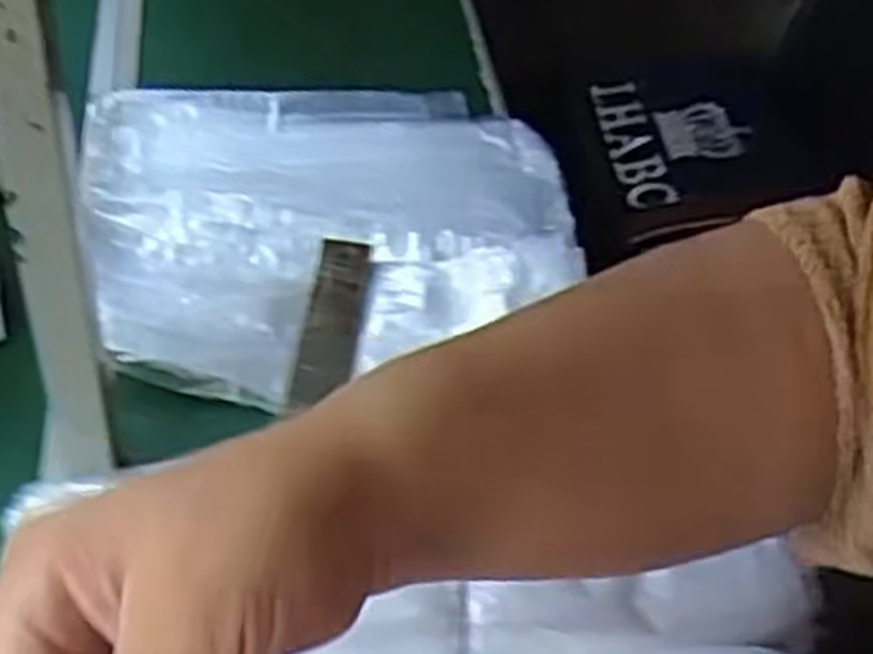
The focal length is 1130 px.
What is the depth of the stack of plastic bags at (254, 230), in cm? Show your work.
Opposite edges: (84, 249), (583, 258)
True span ~ 39.3 cm
Apparent span = sqrt((583 - 84)**2 + (258 - 249)**2) = 499 px
Distance = focal length * true span / apparent span = 1130 * 39.3 / 499 = 89.0 cm
